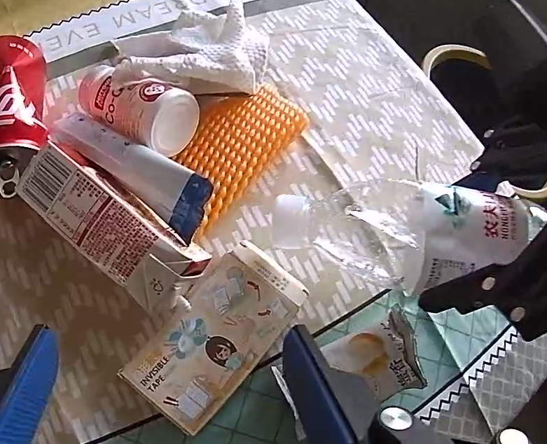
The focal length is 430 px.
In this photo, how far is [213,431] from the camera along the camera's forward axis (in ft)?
0.75

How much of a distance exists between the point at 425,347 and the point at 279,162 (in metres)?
0.17

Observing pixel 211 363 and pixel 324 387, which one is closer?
pixel 324 387

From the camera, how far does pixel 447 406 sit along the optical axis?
267 millimetres

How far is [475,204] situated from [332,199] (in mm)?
113

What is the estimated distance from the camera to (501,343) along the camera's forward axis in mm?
297

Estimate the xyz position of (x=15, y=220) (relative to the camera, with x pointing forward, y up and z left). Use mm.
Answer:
(252, 1, 172)

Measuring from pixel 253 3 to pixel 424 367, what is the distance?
355 mm

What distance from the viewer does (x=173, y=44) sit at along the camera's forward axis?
10.92 inches

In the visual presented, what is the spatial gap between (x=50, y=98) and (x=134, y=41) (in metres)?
0.09

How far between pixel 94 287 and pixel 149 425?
0.09 meters

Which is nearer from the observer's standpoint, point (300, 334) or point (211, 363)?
point (300, 334)

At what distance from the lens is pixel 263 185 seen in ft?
1.00

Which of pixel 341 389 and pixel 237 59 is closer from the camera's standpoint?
pixel 341 389

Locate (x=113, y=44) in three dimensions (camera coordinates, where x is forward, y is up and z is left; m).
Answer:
(0.326, 0.153, 0.129)

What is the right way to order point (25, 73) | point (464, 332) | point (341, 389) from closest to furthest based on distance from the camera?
point (341, 389) < point (25, 73) < point (464, 332)

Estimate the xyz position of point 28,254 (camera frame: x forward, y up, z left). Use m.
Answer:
(0.246, -0.021, 0.157)

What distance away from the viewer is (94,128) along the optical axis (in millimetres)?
251

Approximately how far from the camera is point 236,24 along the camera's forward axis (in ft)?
0.92

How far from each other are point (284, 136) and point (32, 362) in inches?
9.26

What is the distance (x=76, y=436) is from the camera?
8.20 inches

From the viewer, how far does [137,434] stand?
0.719ft

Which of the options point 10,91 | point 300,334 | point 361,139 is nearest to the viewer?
point 300,334
